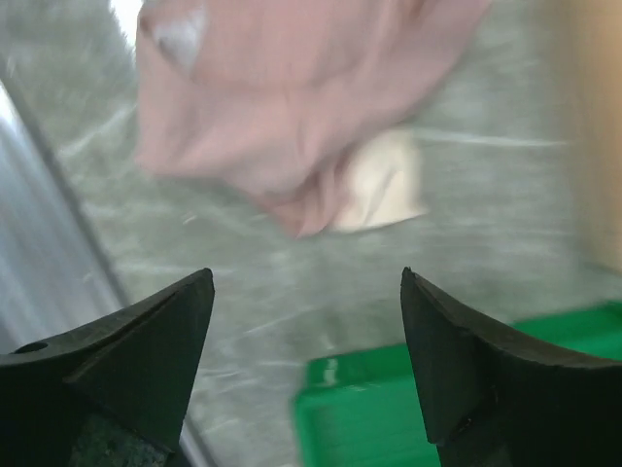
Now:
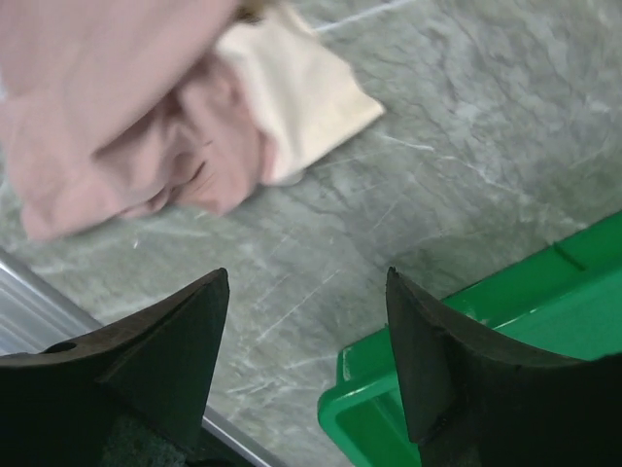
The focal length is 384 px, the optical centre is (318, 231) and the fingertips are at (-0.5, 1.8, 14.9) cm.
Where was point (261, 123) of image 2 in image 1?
[356, 185]
